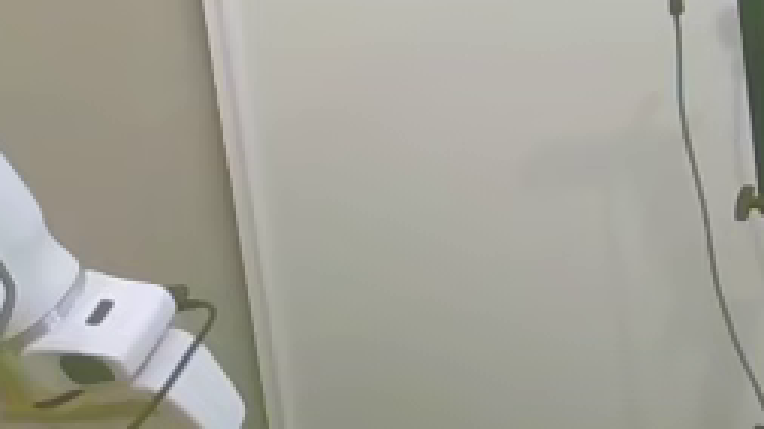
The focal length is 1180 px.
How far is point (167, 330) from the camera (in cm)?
70.8
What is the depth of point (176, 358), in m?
0.696
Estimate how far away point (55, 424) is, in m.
0.762
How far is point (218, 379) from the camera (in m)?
0.716
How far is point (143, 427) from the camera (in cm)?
72.8
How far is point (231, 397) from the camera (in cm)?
72.2
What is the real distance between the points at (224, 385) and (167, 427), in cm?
4.3
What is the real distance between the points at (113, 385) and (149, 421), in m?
0.041
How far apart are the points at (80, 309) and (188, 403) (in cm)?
8.5
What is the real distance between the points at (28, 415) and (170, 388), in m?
0.137
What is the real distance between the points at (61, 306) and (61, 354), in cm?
3.0
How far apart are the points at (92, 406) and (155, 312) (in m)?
0.087
